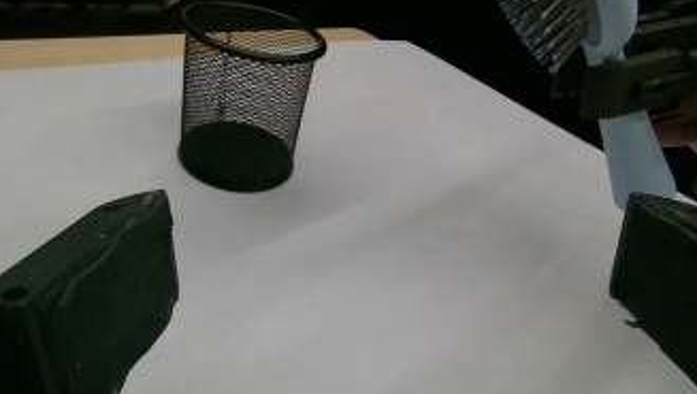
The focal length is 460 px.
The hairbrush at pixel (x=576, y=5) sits 16.7 centimetres from the camera.
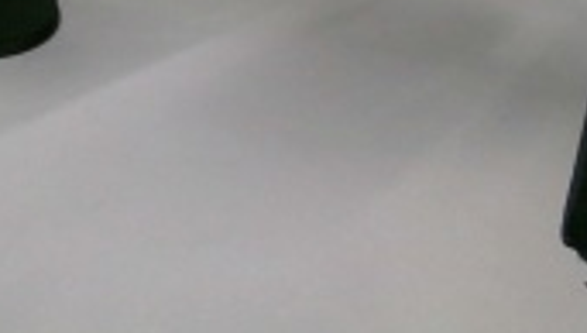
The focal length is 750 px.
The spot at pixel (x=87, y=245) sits 24.2 centimetres from the camera.
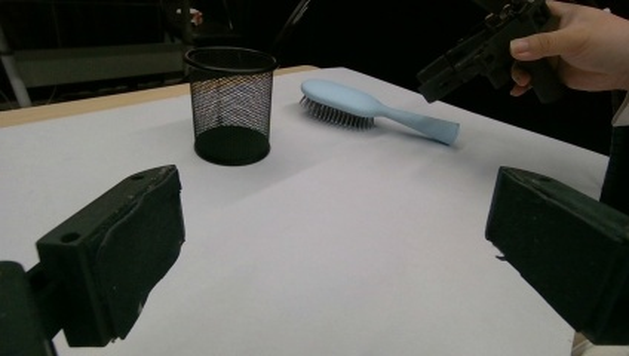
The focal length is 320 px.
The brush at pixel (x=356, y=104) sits 43.3 centimetres from the camera.
